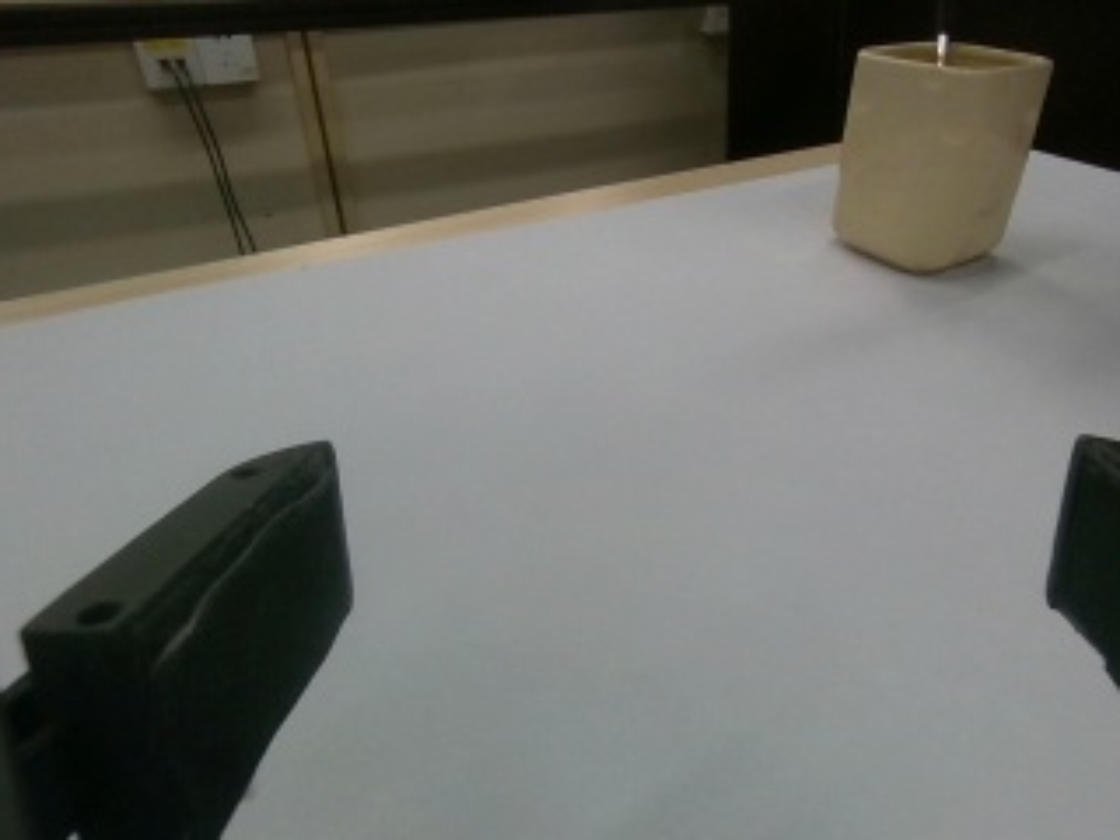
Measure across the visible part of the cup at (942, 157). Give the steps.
Real size: about 9.6 cm
Edges: (846, 140), (1021, 172)
Size in pixels = sqrt((1021 - 846)^2 + (172 - 140)^2) = 178 px
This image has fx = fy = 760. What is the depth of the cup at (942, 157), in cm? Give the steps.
Depth = focal length * real size / size in pixels = 760 * 9.6 / 178 = 41.0 cm
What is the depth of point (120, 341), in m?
0.360
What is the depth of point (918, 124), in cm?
38.8
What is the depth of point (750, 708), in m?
0.199
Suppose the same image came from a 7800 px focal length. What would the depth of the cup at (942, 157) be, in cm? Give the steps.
Depth = focal length * real size / size in pixels = 7800 * 9.6 / 178 = 420.7 cm
